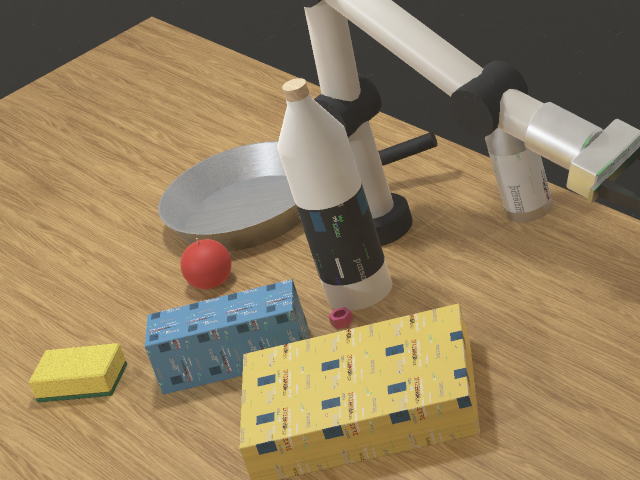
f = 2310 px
Q1. Looking at this photo, is the pan at (246, 194) farther from the camera than the box at (358, 395)? (Y/N)
A1. Y

Q2. Say the depth of the sponge at (78, 373). Measure in feet. Answer in a sentence.
A2. That's 9.7 feet.

Q3. Estimate how far from the lens the bottle at (519, 178) is. Measure in feet. Tell me briefly.
A3. About 9.8 feet from the camera.

Q4. What distance is the spot at (416, 409) from the camera at? Measure in feet. Answer in a sentence.
A4. The camera is 8.7 feet from the spot at (416, 409).

Q5. depth of the spot at (352, 138)
Measure in feet. Answer in a sentence.
A5. It's 9.9 feet away.

Q6. am i right that the spot at (258, 173) is further from camera than the spot at (385, 322)
(Y/N)
A6. Y

Q7. Quick one: depth of the spot at (450, 336)? Measure in feet. Answer in a sentence.
A7. The spot at (450, 336) sits about 9.0 feet away.

